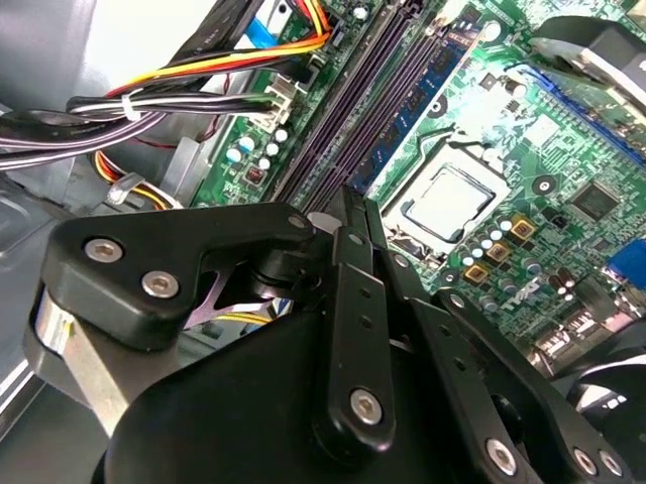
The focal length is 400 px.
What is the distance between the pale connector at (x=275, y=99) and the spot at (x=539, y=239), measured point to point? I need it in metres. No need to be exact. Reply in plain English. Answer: Approximately 0.17 meters.
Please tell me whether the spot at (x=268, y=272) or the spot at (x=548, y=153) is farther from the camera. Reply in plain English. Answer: The spot at (x=548, y=153) is the farther one.
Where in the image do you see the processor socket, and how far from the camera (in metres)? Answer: (x=444, y=202), 0.22 meters
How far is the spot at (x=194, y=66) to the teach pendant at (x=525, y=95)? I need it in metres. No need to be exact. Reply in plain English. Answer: I'd need a view that shows the teach pendant, and this one doesn't.
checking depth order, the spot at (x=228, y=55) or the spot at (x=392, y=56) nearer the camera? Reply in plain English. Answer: The spot at (x=228, y=55), I think.
